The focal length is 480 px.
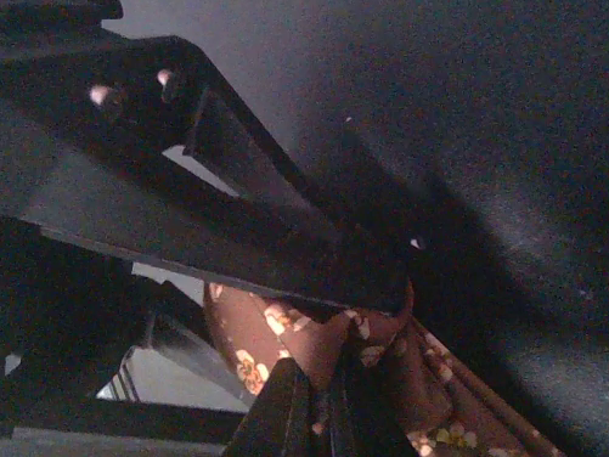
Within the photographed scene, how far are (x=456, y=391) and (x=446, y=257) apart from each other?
0.025m

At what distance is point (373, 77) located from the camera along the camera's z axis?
3.85 inches

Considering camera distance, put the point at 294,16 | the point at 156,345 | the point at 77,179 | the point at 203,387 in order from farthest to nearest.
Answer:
the point at 203,387
the point at 156,345
the point at 294,16
the point at 77,179

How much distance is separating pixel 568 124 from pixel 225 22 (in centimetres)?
10.9

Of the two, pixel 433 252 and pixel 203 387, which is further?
pixel 203 387

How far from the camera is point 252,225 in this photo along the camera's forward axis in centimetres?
8.1

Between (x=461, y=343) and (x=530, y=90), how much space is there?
0.047m

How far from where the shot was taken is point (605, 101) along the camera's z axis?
0.209 ft

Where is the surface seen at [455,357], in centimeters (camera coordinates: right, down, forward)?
(2.9, 2.5, 9.1)

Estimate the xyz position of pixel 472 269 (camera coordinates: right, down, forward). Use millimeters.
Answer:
(30, 7, 86)

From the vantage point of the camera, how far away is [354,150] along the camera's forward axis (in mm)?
106

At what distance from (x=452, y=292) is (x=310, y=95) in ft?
0.189

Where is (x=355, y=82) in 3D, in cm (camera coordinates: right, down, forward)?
(1.1, -3.2, 10.3)

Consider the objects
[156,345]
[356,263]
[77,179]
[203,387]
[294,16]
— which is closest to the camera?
[77,179]

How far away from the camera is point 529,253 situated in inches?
3.03

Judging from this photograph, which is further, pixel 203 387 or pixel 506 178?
pixel 203 387

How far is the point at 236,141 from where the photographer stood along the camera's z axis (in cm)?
10.4

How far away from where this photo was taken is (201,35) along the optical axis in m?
0.158

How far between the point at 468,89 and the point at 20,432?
0.106 metres

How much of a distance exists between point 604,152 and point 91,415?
10.5cm

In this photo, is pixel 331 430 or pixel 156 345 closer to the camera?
pixel 331 430

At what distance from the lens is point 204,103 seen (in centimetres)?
10.6

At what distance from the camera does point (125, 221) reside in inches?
2.82
